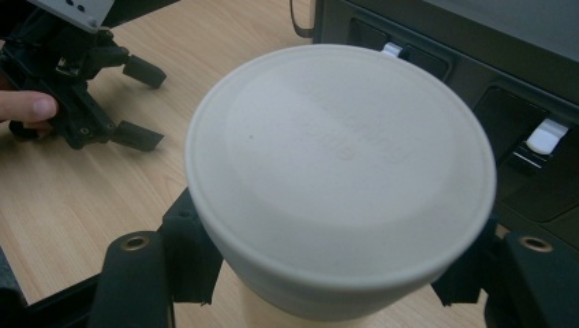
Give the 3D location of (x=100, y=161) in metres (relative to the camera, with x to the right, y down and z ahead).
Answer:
(-0.175, -0.002, 0.273)

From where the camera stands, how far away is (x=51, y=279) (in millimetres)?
212

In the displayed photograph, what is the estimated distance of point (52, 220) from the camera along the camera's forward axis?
0.24 metres

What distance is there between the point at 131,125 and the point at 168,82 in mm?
108

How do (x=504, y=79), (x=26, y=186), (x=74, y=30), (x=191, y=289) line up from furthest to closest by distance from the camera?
(x=26, y=186), (x=74, y=30), (x=504, y=79), (x=191, y=289)

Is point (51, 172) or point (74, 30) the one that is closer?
point (74, 30)

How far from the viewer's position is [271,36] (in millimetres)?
397

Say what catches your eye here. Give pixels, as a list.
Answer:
- lid [342, 170]

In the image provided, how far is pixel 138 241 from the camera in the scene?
7.3 cm

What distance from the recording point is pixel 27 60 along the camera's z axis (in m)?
0.21

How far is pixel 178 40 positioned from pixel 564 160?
411 millimetres

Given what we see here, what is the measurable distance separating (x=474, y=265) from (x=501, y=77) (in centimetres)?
13.2

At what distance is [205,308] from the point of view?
20.3 cm

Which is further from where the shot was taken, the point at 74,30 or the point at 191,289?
the point at 74,30

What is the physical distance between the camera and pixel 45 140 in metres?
0.29

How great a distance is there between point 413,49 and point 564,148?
0.327ft

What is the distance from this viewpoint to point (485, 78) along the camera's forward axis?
169 mm

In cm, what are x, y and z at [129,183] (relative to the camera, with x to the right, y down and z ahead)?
(-14.0, 1.7, 26.0)
